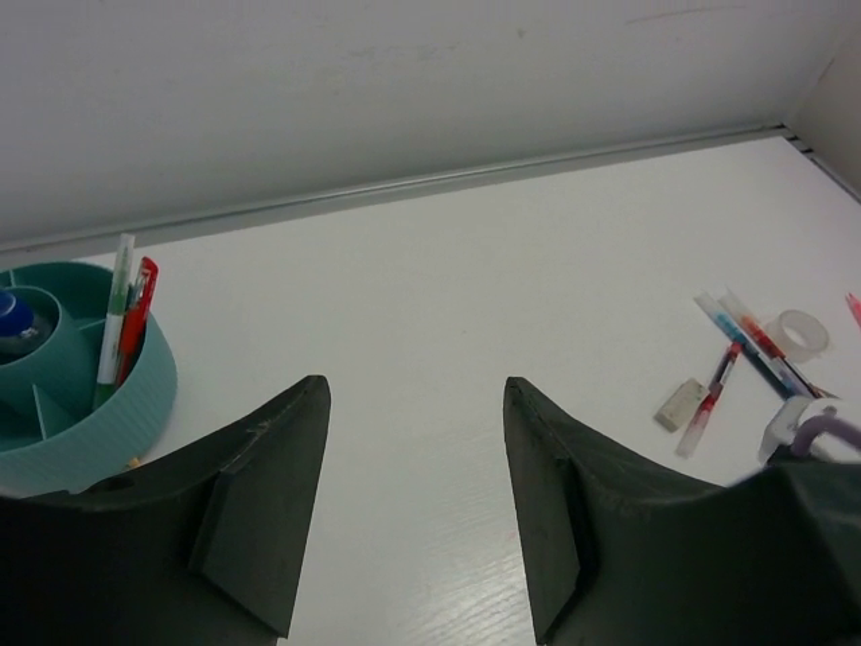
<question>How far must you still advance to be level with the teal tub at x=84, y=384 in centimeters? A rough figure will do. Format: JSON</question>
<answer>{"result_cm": 11}</answer>
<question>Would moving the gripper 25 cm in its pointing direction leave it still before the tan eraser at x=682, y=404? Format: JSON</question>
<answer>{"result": false}</answer>
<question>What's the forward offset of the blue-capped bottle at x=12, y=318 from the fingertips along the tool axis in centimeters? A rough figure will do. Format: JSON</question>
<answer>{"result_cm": 12}</answer>
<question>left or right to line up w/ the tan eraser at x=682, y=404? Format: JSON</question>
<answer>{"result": "right"}</answer>
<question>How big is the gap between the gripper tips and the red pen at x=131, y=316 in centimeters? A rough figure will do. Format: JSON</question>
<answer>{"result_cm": 28}</answer>
